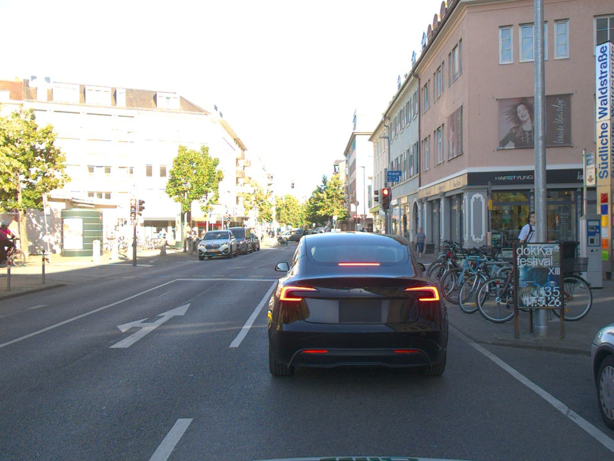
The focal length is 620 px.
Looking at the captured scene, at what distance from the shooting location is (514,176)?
1036 inches

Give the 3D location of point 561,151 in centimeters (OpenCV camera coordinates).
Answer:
(1076, -320, 2572)

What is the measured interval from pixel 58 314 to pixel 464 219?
21878 mm

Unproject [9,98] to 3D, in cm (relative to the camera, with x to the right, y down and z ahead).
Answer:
(-3572, -1517, 7630)

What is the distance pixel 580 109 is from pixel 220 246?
19476 millimetres

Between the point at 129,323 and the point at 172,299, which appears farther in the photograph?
the point at 172,299

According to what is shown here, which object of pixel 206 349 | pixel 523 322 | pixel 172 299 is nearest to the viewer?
pixel 206 349

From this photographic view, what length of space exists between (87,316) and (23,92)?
77.0m

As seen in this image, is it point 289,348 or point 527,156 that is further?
point 527,156

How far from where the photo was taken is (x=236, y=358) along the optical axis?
295 inches

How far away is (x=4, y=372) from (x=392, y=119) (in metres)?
48.3

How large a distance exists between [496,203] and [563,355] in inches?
804

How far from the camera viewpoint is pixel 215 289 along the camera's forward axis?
15.9 meters

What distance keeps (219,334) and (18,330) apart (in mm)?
3513

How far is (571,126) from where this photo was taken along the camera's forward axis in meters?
25.6

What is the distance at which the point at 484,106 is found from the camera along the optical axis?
1057 inches

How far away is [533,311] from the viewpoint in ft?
29.1

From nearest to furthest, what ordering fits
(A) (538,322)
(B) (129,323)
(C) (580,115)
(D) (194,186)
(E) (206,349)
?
1. (E) (206,349)
2. (A) (538,322)
3. (B) (129,323)
4. (C) (580,115)
5. (D) (194,186)

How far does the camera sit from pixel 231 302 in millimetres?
12987

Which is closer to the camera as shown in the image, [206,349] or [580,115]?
[206,349]

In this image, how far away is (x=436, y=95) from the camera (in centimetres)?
3427

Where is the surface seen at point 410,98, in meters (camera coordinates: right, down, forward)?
(7.29, -8.91, 43.42)

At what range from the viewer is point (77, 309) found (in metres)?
12.8
